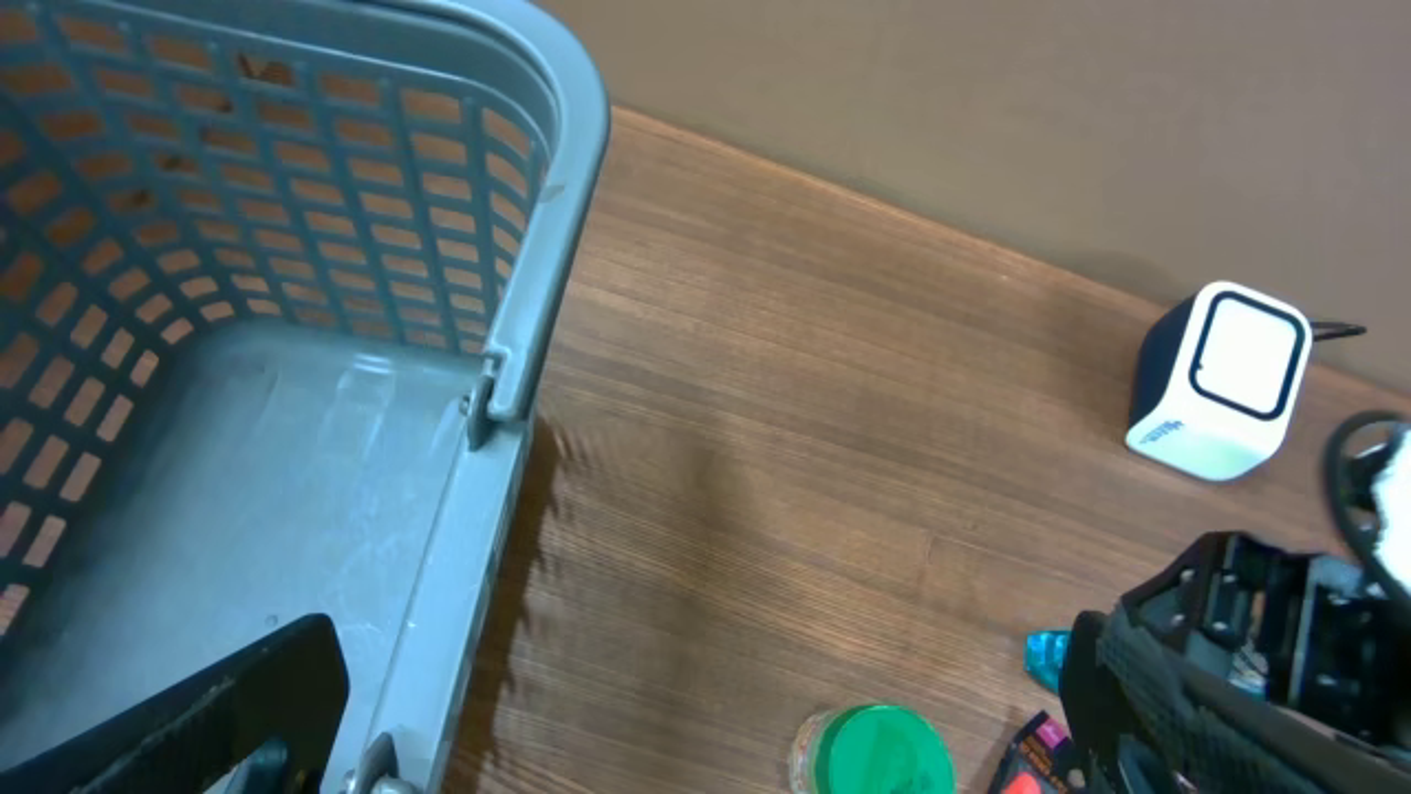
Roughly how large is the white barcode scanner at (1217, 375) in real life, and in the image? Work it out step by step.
Actual span: about 14.0 cm
Endpoints: (1186, 471), (1247, 289)
Span in pixels = sqrt((1247 - 1186)^2 + (471 - 289)^2) = 192 px
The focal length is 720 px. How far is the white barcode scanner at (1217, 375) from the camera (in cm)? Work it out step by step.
Depth = focal length * actual span / span in pixels = 720 * 14.0 / 192 = 52.5 cm
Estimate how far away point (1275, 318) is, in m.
0.515
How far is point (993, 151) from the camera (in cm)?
55.8
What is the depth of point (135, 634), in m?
0.392
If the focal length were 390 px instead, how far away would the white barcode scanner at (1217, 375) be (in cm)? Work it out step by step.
Depth = focal length * actual span / span in pixels = 390 * 14.0 / 192 = 28.4 cm
